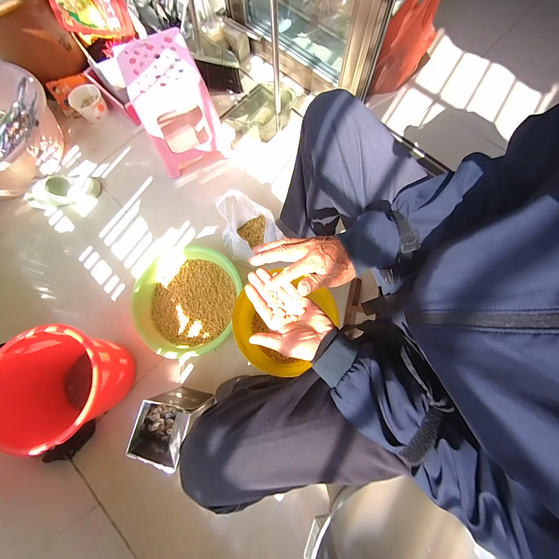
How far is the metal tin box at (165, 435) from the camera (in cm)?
68.6
